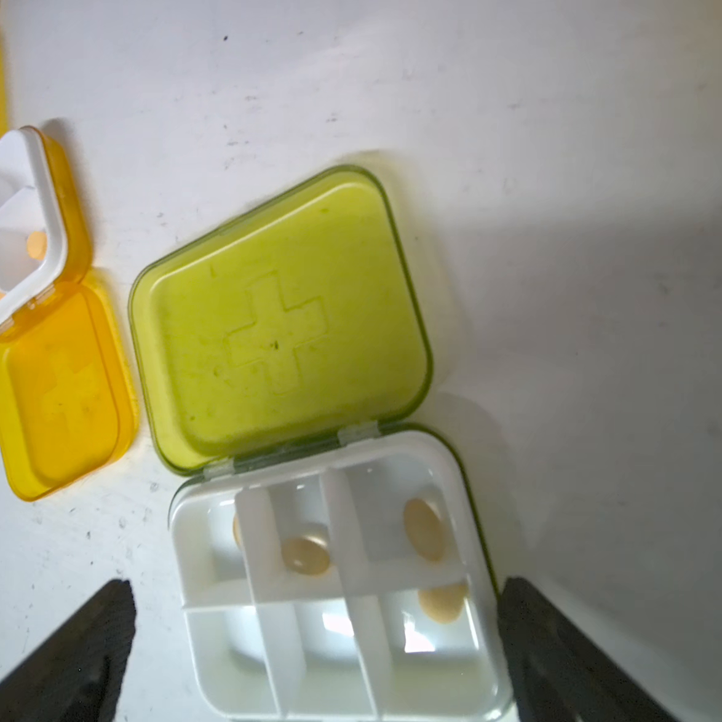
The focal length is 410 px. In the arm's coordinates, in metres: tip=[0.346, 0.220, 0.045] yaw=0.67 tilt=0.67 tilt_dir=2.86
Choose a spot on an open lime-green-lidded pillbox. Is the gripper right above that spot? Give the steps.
Open lime-green-lidded pillbox: at (281, 345)
Spot straight below the gripper: (355, 561)
Offset right in the image ≈ -0.027 m
Offset up in the image ≈ 0.059 m
Image right, in the arm's axes = (cos(yaw), sin(yaw)) = (cos(0.67), sin(0.67)) = (0.784, 0.621)
Image up, in the arm's axes = (-sin(yaw), cos(yaw)) = (-0.621, 0.784)
Move = offset right * image right + offset up * image up = -0.027 * (0.784, 0.621) + 0.059 * (-0.621, 0.784) = (-0.058, 0.029) m
Target = tip + move = (0.346, 0.220) + (-0.058, 0.029) = (0.288, 0.249) m
Distance to move = sqrt((-0.058)^2 + 0.029^2) = 0.065 m
Lined up (within 0.02 m)? 0.065 >= 0.02, so no
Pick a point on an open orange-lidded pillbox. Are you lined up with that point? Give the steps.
Open orange-lidded pillbox: at (55, 388)
Spot straight below the gripper: (355, 561)
Offset right in the image ≈ -0.136 m
Offset up in the image ≈ 0.046 m
Image right, in the arm's axes = (cos(yaw), sin(yaw)) = (cos(0.67), sin(0.67)) = (0.784, 0.621)
Image up, in the arm's axes = (-sin(yaw), cos(yaw)) = (-0.621, 0.784)
Move = offset right * image right + offset up * image up = -0.136 * (0.784, 0.621) + 0.046 * (-0.621, 0.784) = (-0.135, -0.048) m
Target = tip + move = (0.346, 0.220) + (-0.135, -0.048) = (0.211, 0.172) m
Distance to move = sqrt((-0.135)^2 + (-0.048)^2) = 0.143 m
Lined up (within 0.02 m)? 0.143 >= 0.02, so no
